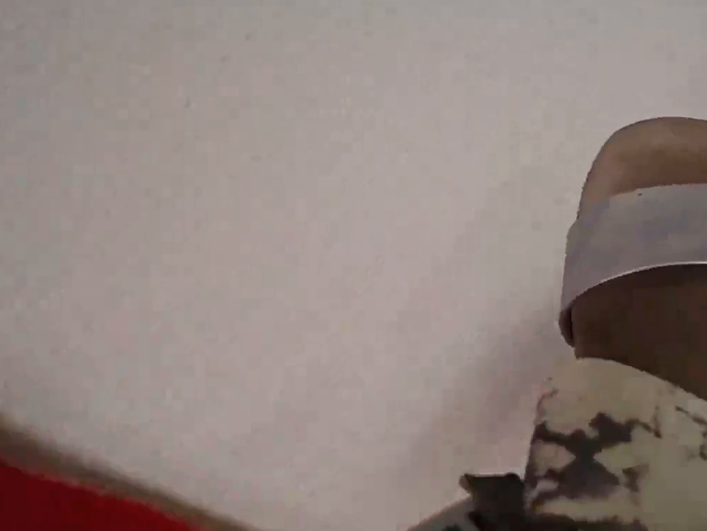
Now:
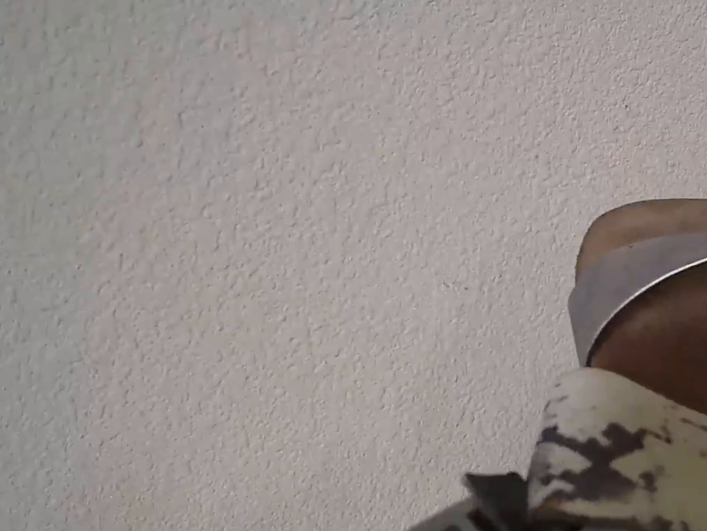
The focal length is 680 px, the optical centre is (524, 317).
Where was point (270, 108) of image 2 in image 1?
out of view
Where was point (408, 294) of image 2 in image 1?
[544, 16]
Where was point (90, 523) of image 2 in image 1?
[147, 248]
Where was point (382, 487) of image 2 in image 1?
[479, 251]
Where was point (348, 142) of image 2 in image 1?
out of view
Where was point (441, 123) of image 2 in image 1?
out of view
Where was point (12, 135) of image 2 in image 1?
out of view
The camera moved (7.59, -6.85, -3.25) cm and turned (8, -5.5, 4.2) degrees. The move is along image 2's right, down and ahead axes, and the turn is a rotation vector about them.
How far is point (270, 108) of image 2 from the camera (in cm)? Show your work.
Same point in image 1: out of view, so can't triangulate
Depth by eye: about 24.7 cm
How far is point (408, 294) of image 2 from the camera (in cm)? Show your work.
Same point in image 1: (544, 16)
Lens distortion: small
Without the rotation = (544, 16) rotated by (-8, 5.5, -4.2) degrees = (589, 119)
Parallax in x = 589 - 408 = 181 px
Pixels from centre = 589 - 524 = 65 px
Depth = (focal length * move right - pixels from centre * move ahead) / parallax = (680 * 7.59 - 65 * (-3.25)) / 181 = (5161.2 - (-211.25)) / 181 = 5372.45 / 181 = 29.7 cm
